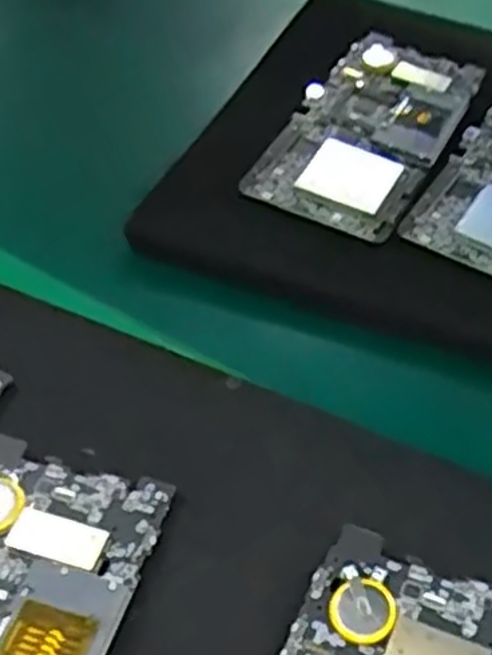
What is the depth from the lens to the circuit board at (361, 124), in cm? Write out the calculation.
Edges: (412, 48), (306, 220)
Physical size parallel to the image plane ≈ 9.8 cm
Size in pixels = √((412 - 306)² + (220 - 48)²) = 202 px
Focal length ≈ 860 px
Distance from the camera = focal length · physical size / size in pixels = 860 · 9.8 / 202 = 41.7 cm
